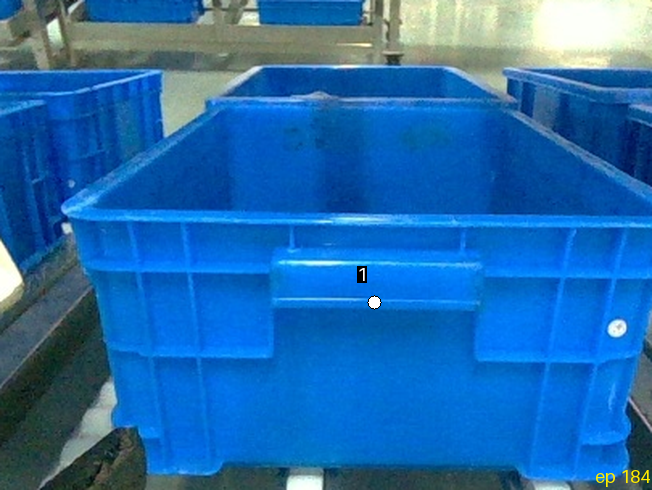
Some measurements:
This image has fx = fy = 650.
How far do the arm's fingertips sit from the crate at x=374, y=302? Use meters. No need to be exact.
0.22 metres
